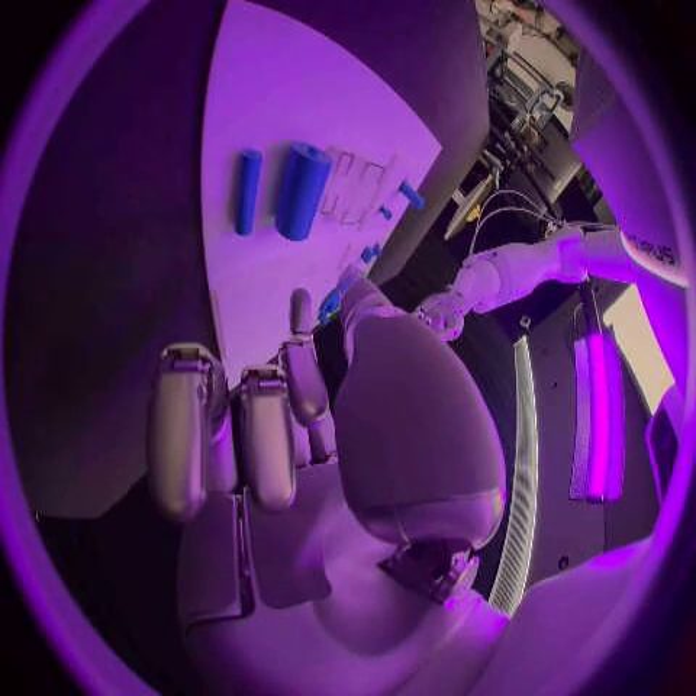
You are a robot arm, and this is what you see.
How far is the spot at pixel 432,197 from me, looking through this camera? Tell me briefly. It's roughly 0.450 m from the lens.
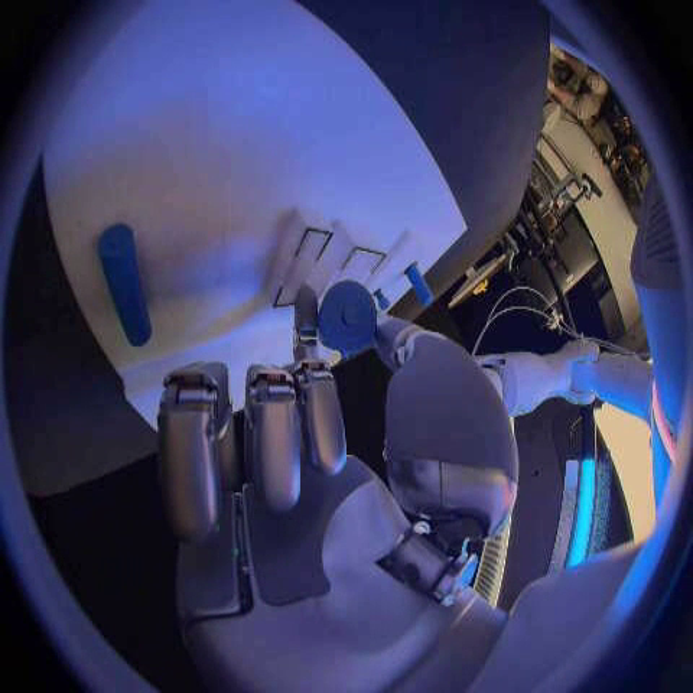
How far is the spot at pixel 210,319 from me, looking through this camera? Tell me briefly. It's roughly 0.114 m from the lens.
